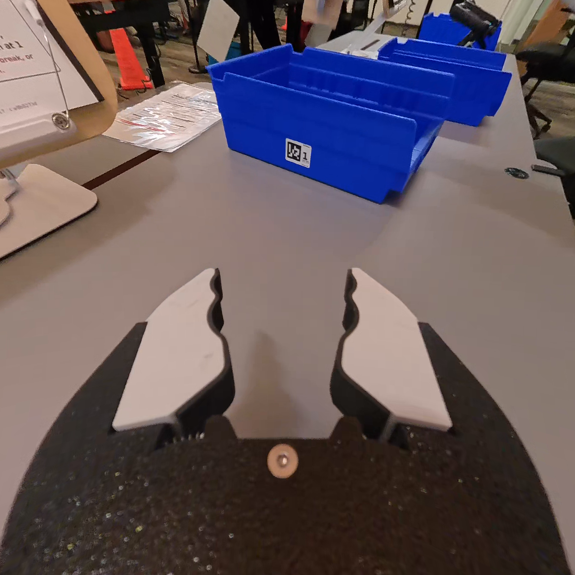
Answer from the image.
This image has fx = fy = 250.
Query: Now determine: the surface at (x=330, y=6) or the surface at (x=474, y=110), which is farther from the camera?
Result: surface at (x=474, y=110)
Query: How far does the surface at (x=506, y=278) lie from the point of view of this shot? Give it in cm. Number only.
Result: 27
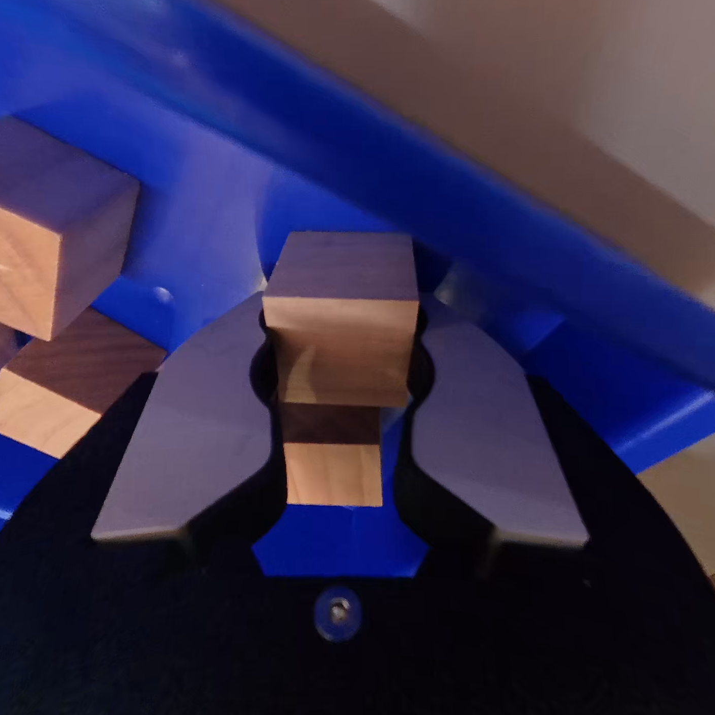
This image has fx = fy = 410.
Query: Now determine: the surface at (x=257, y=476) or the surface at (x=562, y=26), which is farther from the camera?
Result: surface at (x=562, y=26)
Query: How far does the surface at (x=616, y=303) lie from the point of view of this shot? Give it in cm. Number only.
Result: 6
